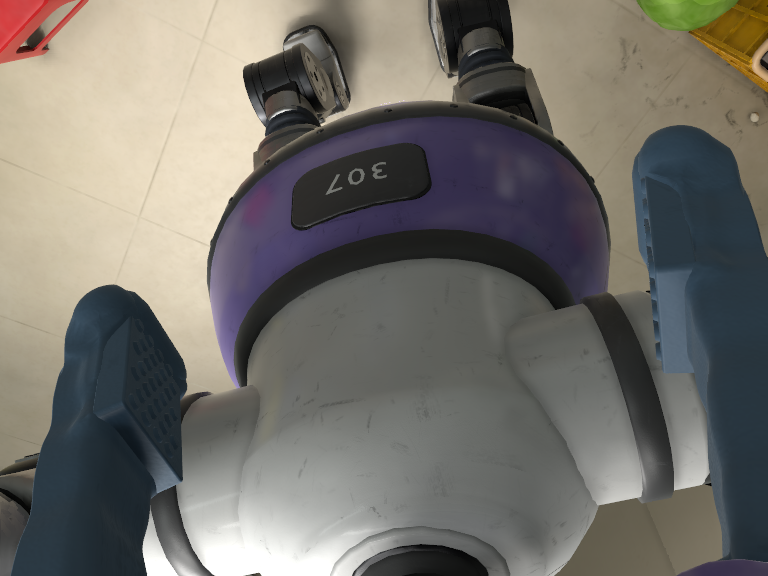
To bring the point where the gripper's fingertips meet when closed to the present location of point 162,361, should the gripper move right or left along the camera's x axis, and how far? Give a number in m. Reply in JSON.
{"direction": "left", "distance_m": 0.047}

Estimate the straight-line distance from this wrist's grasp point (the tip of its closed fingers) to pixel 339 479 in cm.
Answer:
23.3

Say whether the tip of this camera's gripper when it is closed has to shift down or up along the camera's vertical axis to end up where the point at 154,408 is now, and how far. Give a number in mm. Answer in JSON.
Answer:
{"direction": "down", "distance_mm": 27}

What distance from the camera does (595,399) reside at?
35.4 cm

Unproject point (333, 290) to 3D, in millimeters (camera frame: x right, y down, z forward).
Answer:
(-35, 2, 447)

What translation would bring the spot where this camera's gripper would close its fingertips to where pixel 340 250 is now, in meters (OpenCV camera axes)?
(-0.032, -0.022, 0.327)

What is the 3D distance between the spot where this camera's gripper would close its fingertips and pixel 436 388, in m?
0.23

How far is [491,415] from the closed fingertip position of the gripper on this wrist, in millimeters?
230

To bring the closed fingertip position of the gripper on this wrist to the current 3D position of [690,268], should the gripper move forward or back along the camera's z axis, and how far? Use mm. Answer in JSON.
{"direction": "back", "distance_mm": 45}

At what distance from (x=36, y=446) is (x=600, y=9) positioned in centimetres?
214.4

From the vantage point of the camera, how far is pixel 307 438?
14.13 inches

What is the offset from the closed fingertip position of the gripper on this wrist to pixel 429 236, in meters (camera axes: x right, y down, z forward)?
(0.032, -0.032, 0.318)

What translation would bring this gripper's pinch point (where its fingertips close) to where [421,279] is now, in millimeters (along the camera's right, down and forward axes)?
(25, -1, 296)

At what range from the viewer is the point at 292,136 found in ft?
3.31

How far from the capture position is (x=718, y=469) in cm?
7.2

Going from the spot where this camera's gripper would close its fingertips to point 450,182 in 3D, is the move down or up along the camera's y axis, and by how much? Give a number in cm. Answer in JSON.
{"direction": "up", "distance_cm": 7.7}

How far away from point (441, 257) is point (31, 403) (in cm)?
201.6

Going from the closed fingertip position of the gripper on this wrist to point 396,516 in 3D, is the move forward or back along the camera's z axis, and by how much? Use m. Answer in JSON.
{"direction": "forward", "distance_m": 0.196}

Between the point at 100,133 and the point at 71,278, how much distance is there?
0.46 m

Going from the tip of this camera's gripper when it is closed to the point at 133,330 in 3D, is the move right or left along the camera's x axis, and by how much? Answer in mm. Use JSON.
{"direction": "left", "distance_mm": 50}
